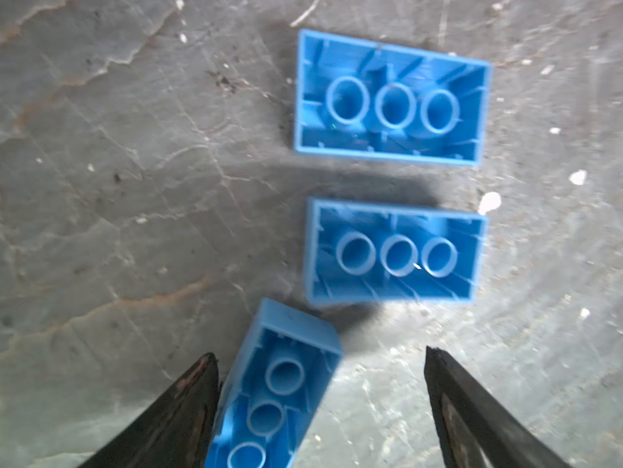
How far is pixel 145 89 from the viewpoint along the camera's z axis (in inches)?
3.58

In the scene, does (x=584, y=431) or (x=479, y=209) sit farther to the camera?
(x=584, y=431)

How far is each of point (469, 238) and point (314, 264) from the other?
0.195 ft

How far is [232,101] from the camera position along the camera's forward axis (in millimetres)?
95

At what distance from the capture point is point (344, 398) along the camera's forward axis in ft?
0.41

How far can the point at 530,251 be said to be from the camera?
12.6 centimetres

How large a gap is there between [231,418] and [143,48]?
0.12 m

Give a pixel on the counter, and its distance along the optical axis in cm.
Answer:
[94,182], 9.4 cm

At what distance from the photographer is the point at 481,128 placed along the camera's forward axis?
0.278ft

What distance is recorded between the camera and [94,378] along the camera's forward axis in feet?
0.35

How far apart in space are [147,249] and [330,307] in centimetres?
7.5

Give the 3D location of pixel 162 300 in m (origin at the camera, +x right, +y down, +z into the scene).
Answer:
(-0.057, 0.024, 0.105)

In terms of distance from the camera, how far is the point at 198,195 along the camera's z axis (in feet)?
0.33

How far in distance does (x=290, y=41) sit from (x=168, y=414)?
0.11 metres

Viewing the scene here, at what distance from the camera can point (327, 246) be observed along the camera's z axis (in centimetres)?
9.5

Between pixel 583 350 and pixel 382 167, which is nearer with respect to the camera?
pixel 382 167

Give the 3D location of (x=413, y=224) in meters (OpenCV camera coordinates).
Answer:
(0.040, -0.004, 0.099)

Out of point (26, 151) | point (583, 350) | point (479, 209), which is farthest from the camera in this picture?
point (583, 350)
